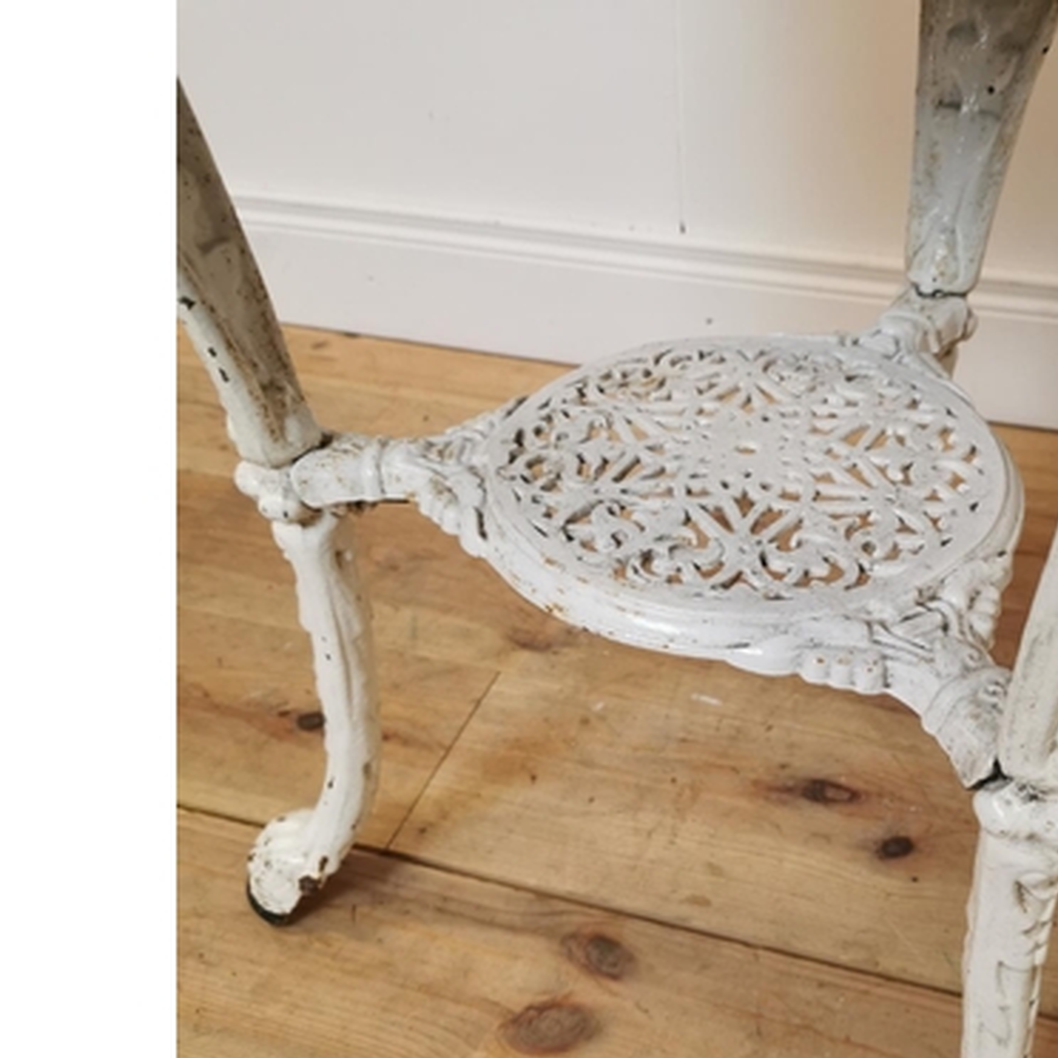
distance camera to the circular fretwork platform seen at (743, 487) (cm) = 94.7
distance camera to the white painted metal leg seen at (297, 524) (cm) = 100.9
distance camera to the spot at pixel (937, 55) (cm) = 102.8
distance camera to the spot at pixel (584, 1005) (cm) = 109.4
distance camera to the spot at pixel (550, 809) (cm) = 120.9
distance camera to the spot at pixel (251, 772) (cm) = 125.0
